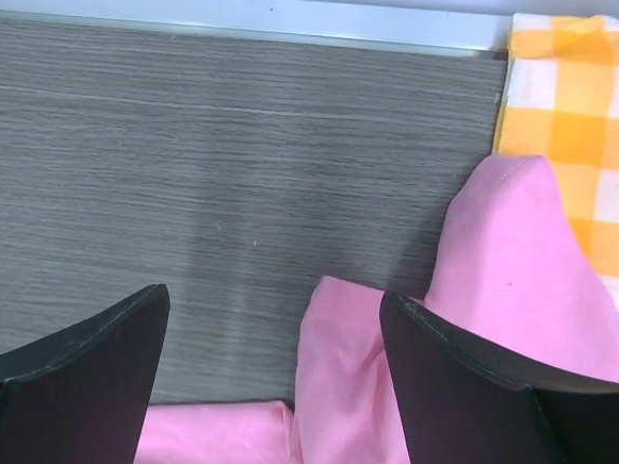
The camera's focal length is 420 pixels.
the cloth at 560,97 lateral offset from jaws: Right by 14.0 centimeters
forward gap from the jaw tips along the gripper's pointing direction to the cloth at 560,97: 10.5 centimeters
